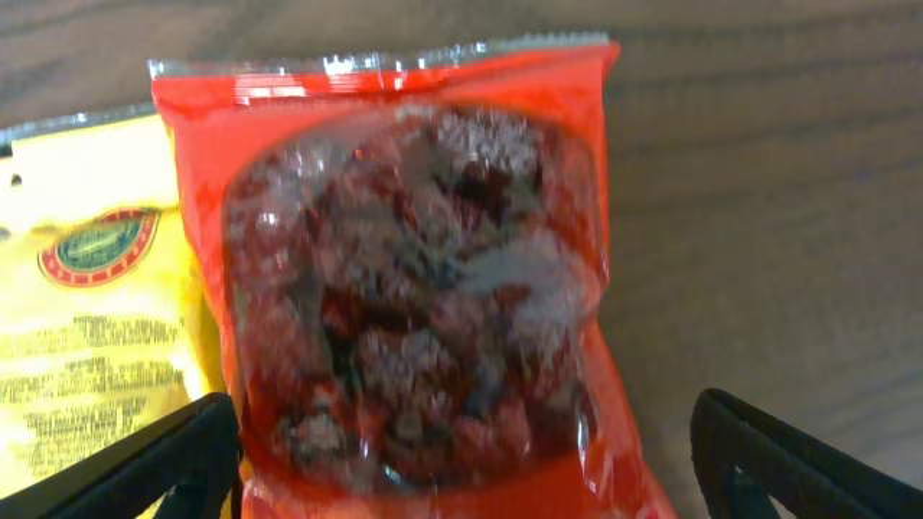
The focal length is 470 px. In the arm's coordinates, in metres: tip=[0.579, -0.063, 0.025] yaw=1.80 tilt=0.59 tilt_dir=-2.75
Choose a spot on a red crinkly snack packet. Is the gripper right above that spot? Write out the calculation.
Red crinkly snack packet: pixel (418, 289)
Going straight down, the gripper lands at: (456, 429)
Gap right in the image ≈ -0.008 m
Gap up in the image ≈ 0.029 m
Image right, in the arm's axes = (cos(yaw), sin(yaw)) = (cos(1.80), sin(1.80)) = (-0.227, 0.974)
Image up, in the arm's axes = (-sin(yaw), cos(yaw)) = (-0.974, -0.227)
Move = gap right · image right + gap up · image up = -0.008 · (-0.227, 0.974) + 0.029 · (-0.974, -0.227) = (-0.026, -0.014) m
New position = tip + move = (0.579, -0.063) + (-0.026, -0.014) = (0.553, -0.077) m
Length of the move = √((-0.026)² + (-0.014)²) = 0.030 m
Lined up (within 0.02 m)? 0.030 ≥ 0.02, so no
